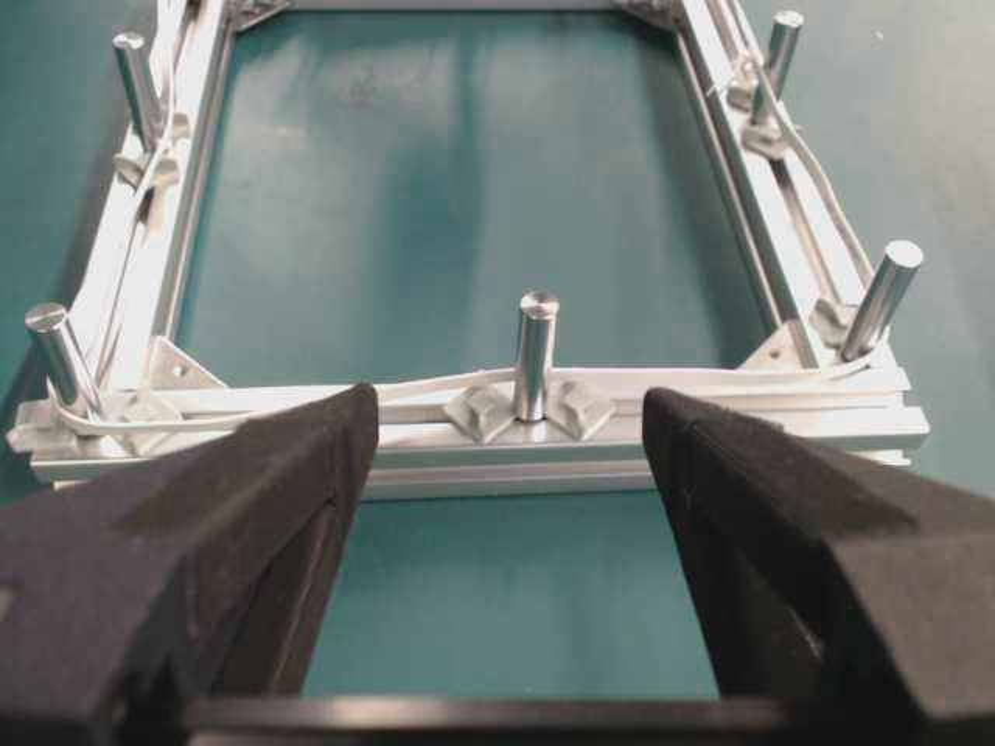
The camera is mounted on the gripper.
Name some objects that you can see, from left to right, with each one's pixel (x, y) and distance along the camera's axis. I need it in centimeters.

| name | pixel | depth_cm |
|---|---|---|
| metal cylindrical peg | [48, 325] | 29.2 |
| aluminum frame | [125, 311] | 37.7 |
| metal cylindrical peg | [146, 109] | 41.7 |
| metal cylindrical peg | [538, 310] | 30.2 |
| metal cylindrical peg | [787, 25] | 41.6 |
| white cable | [821, 181] | 42.9 |
| metal cylindrical peg | [902, 260] | 32.2 |

